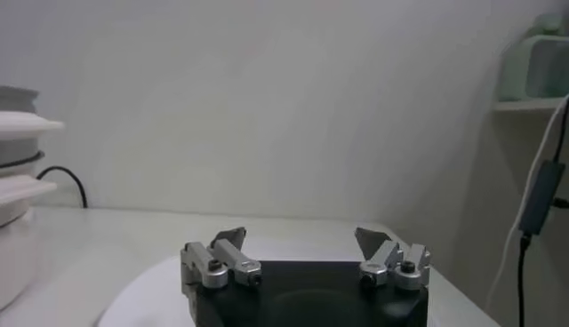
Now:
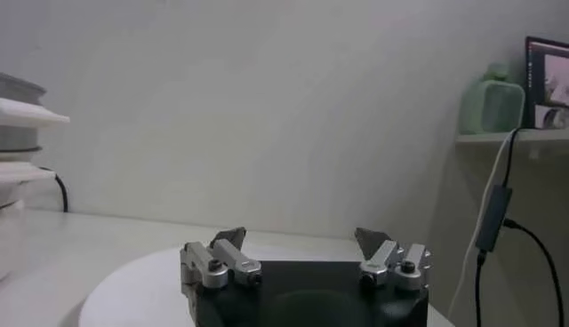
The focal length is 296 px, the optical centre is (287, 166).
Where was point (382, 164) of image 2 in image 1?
[410, 140]
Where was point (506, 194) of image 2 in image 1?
[557, 170]
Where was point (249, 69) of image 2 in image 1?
[259, 44]
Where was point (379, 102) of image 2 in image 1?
[405, 71]
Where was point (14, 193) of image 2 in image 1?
[18, 207]
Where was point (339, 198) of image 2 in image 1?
[363, 179]
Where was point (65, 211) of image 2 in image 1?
[84, 206]
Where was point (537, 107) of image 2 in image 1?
out of view
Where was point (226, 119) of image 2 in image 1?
[238, 102]
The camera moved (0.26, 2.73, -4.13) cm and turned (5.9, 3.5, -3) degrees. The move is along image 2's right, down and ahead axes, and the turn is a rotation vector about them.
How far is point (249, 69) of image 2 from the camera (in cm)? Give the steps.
Match in image 1: (259, 44)
Lens distortion: small
Without the rotation = (259, 44) rotated by (-5.9, -3.5, 3) degrees = (247, 76)
Shift in y = 76 - 69 = 7 px, too small to triangulate
Estimated depth ≈ 61.8 cm
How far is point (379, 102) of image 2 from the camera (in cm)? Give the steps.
Match in image 1: (405, 71)
Lens distortion: small
Without the rotation = (405, 71) rotated by (-5.9, -3.5, 3) degrees = (386, 111)
Shift in y = 111 - 102 = 9 px, too small to triangulate
Estimated depth ≈ 66.5 cm
